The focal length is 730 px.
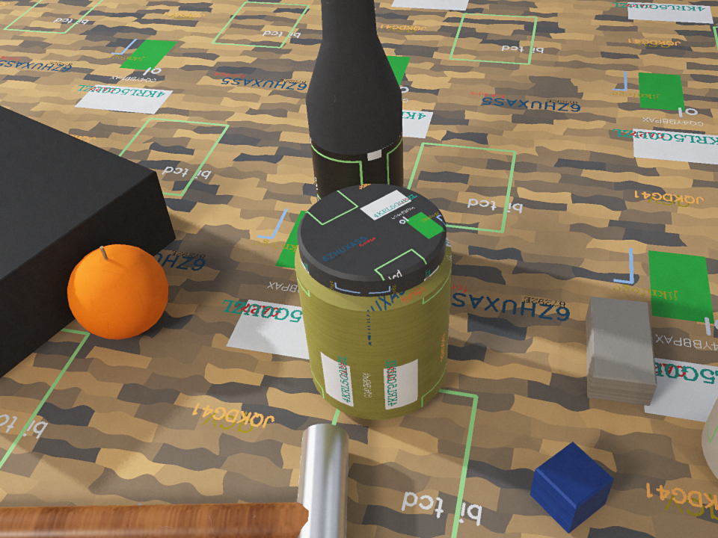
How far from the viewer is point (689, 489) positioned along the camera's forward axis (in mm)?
402

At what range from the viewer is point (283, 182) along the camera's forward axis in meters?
0.627

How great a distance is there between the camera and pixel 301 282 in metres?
0.393

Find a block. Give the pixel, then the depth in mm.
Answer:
(620,351), 446 mm

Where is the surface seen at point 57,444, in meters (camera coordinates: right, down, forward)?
(-0.183, 0.107, 0.445)

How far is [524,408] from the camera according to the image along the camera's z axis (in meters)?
0.446

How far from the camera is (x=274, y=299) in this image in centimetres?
52.5

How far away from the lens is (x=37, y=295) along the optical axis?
1.590 ft

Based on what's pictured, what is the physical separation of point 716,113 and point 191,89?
506 mm

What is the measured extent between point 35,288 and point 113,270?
0.189ft

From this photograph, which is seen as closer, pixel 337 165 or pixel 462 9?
pixel 337 165

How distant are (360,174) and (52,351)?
0.795 feet

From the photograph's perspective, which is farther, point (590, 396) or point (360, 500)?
point (590, 396)

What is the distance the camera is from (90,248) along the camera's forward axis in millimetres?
509

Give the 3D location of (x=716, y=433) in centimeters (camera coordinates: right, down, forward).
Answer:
(19.1, 8.8, 39.2)

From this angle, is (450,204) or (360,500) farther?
(450,204)

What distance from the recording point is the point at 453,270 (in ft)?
1.763

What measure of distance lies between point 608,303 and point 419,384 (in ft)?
0.467
